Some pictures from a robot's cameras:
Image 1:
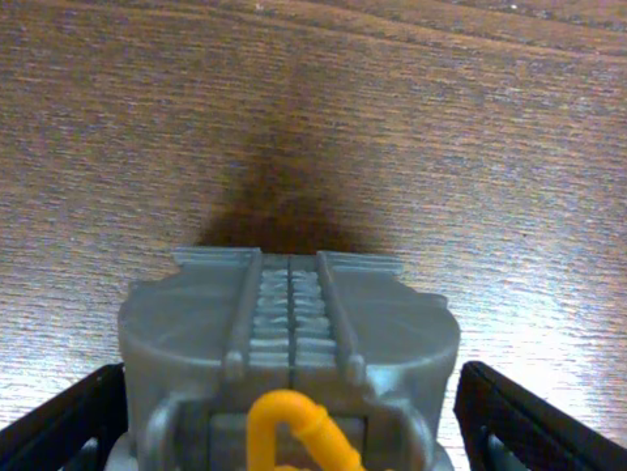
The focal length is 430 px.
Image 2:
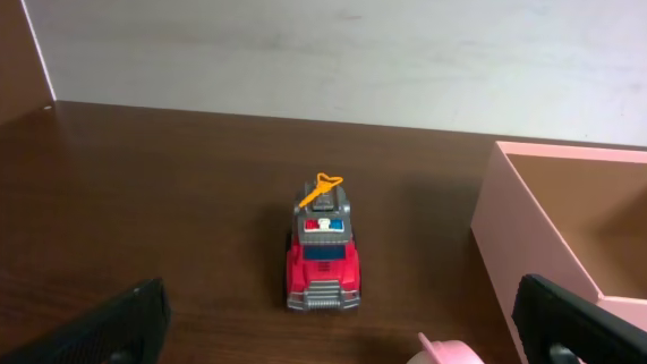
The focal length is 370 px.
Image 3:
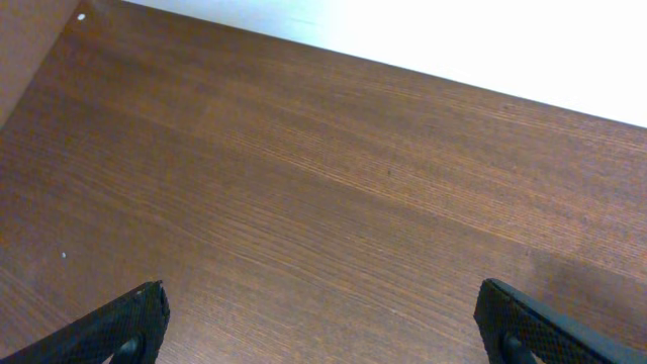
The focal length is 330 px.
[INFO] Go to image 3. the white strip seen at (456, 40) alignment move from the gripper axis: 12 cm right; 6 cm up
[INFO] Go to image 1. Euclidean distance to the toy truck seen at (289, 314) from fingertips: 3 cm
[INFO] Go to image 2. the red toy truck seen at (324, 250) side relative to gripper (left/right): left
